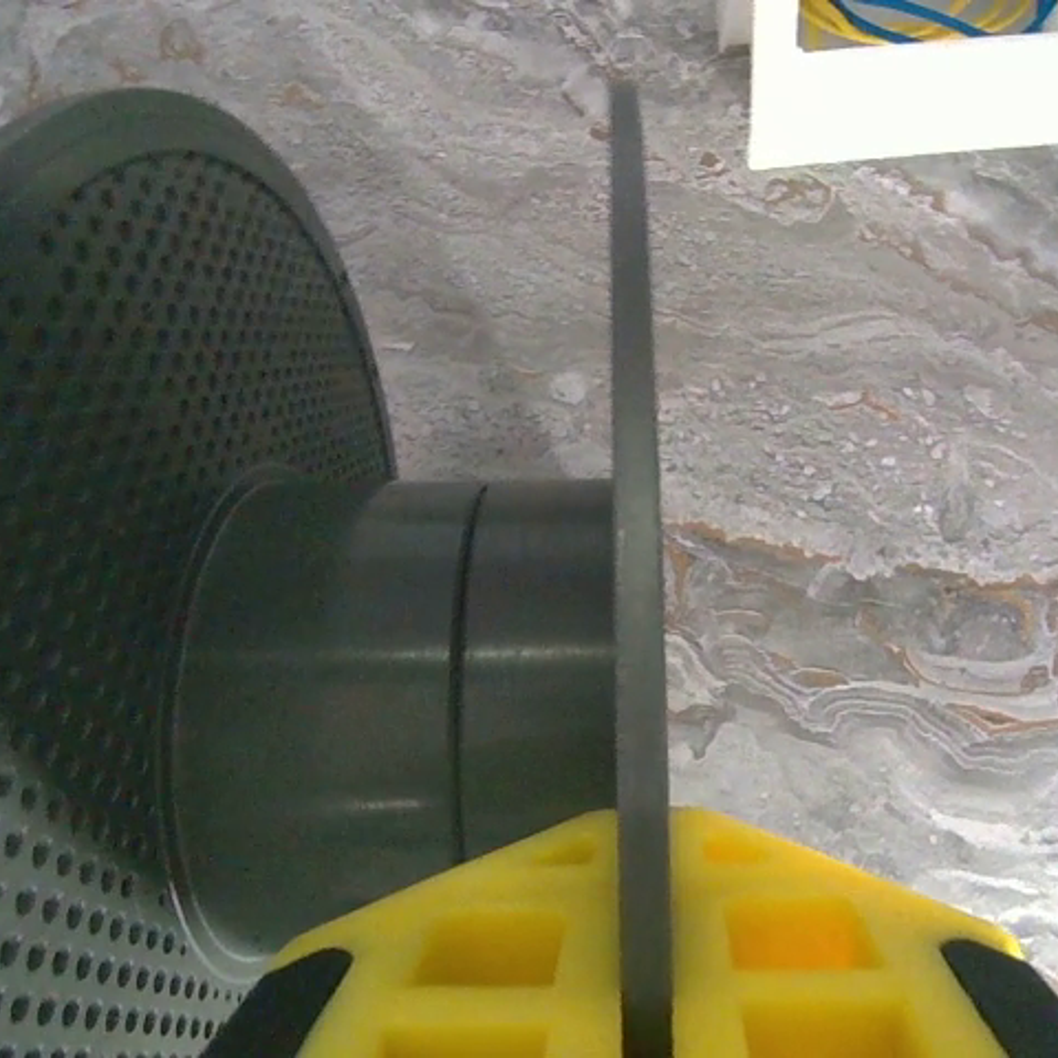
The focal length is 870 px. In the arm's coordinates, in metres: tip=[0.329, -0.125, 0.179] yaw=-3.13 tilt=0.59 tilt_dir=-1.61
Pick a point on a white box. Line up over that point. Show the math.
White box: at (946, 122)
Where the gripper would land: (620, 727)
Offset right in the picture ≈ 0.090 m
Offset up in the picture ≈ 0.168 m
Picture right, in the arm's axes = (cos(yaw), sin(yaw)) = (cos(-3.13), sin(-3.13)) = (-1.000, -0.012)
Picture up, in the arm's axes = (-sin(yaw), cos(yaw)) = (0.012, -1.000)
Move = offset right · picture right + offset up · picture up = 0.090 · (-1.000, -0.012) + 0.168 · (0.012, -1.000) = (-0.088, -0.169) m
New position = tip + move = (0.329, -0.125) + (-0.088, -0.169) = (0.241, -0.294) m
Length of the move = √((-0.088)² + (-0.169)²) = 0.191 m
Lined up before the move (within 0.02 m)? 0.191 ≥ 0.02, so no
